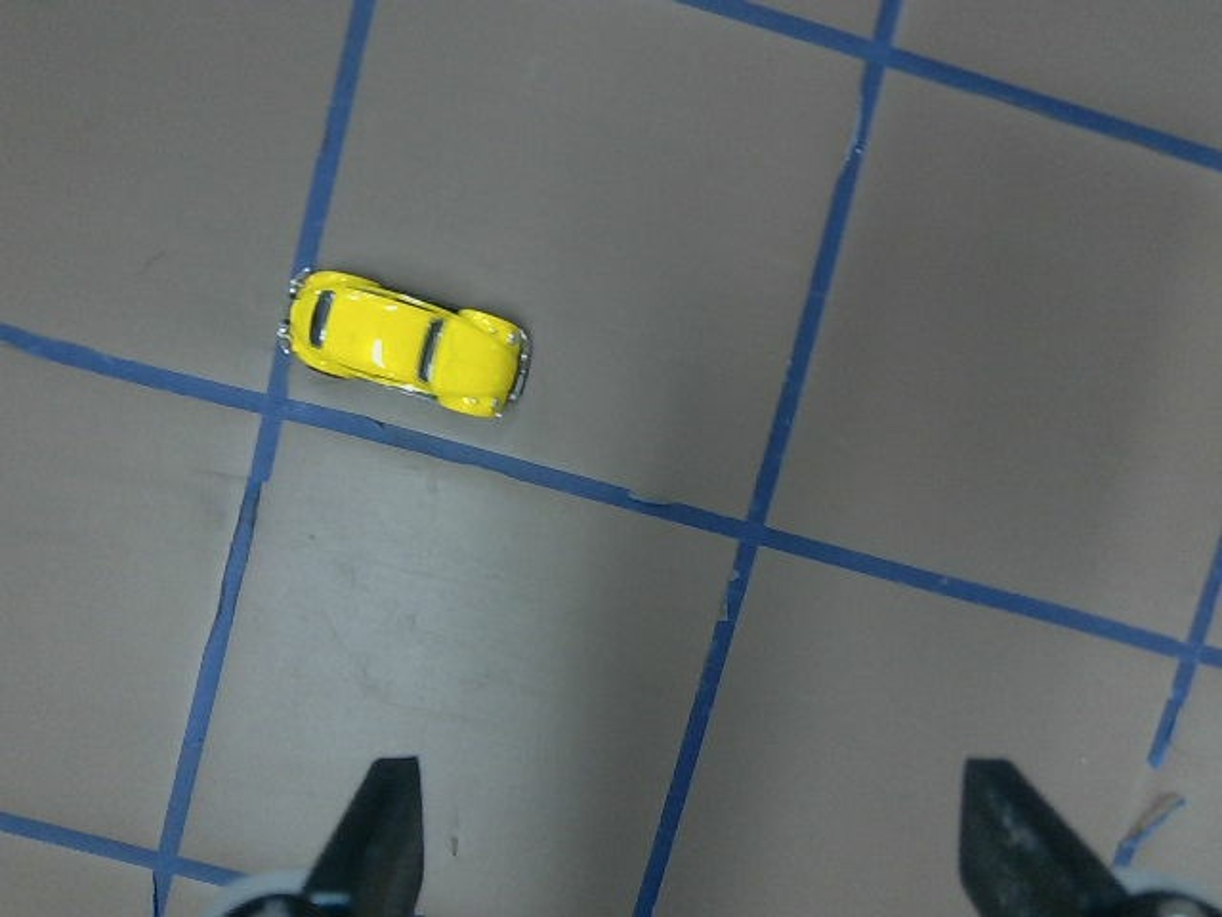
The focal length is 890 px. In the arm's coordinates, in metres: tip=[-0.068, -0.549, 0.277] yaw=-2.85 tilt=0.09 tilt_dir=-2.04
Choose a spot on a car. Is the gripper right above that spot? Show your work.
Car: pixel (354, 329)
Going straight down, the gripper lands at: (611, 548)
Gap right in the image ≈ -0.115 m
Gap up in the image ≈ 0.108 m
Image right, in the arm's axes = (cos(yaw), sin(yaw)) = (cos(-2.85), sin(-2.85)) = (-0.958, -0.287)
Image up, in the arm's axes = (-sin(yaw), cos(yaw)) = (0.287, -0.958)
Move = gap right × image right + gap up × image up = -0.115 × (-0.958, -0.287) + 0.108 × (0.287, -0.958) = (0.141, -0.070) m
New position = tip + move = (-0.068, -0.549) + (0.141, -0.070) = (0.073, -0.619) m
Length of the move = √(0.141² + (-0.070)²) = 0.157 m
Lined up (within 0.02 m)? 0.157 ≥ 0.02, so no
